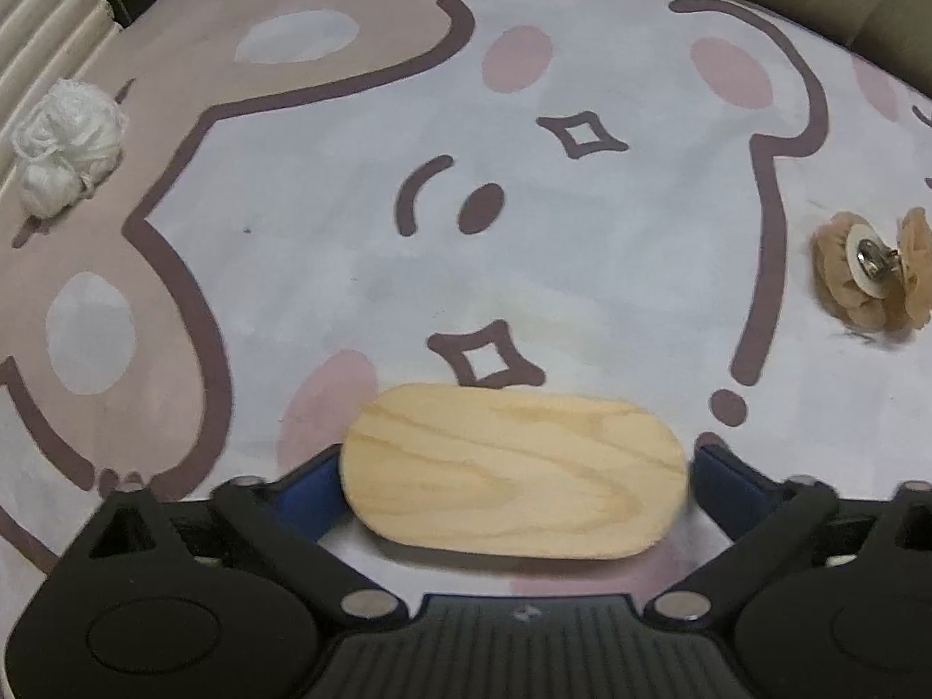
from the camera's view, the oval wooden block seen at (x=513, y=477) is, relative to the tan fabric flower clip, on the left.
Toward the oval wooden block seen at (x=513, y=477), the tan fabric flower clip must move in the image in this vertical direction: down.
